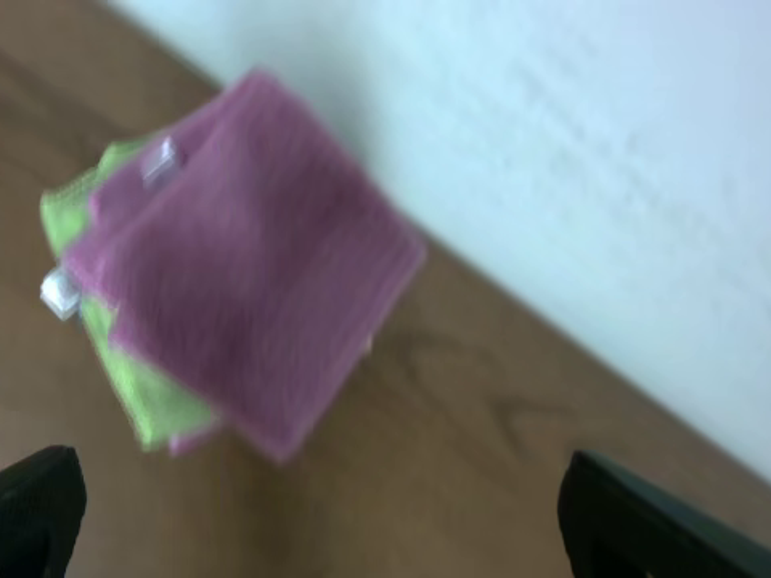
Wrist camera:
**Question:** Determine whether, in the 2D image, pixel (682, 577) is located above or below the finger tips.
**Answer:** Below

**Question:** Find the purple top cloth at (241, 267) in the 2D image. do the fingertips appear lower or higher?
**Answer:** Lower

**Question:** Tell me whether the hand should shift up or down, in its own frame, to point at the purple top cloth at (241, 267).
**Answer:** Down

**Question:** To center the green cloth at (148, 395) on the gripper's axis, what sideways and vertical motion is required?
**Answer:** 8.6 cm left, 9.5 cm down

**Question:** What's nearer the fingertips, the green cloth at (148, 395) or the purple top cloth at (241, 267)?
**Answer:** The purple top cloth

